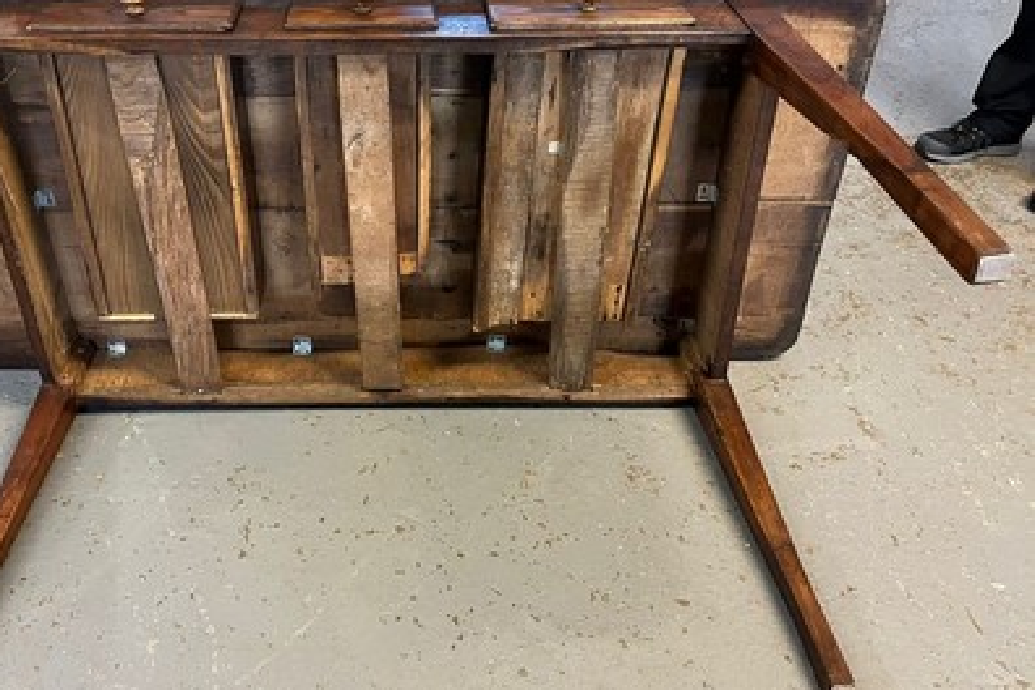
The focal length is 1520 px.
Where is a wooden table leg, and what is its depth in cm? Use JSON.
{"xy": [772, 531], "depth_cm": 219.3}
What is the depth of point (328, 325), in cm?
245.9
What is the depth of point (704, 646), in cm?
209.9
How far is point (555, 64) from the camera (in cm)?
212.5
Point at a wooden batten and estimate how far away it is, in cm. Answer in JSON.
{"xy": [581, 218], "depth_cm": 222.0}
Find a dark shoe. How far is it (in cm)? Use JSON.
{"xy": [963, 145], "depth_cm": 317.5}
